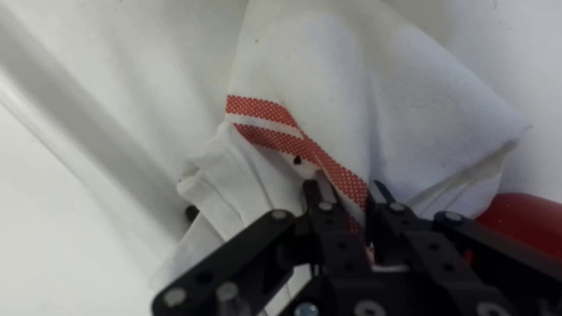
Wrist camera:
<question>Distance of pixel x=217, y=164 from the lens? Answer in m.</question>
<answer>0.164</answer>
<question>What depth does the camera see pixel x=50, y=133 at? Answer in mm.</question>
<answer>145</answer>
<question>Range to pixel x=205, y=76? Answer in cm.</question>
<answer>17.0</answer>
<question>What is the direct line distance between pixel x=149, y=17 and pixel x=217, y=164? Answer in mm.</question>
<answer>82</answer>
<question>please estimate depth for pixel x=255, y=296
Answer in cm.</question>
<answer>10.3</answer>
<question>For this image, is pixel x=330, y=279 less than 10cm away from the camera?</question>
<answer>Yes</answer>
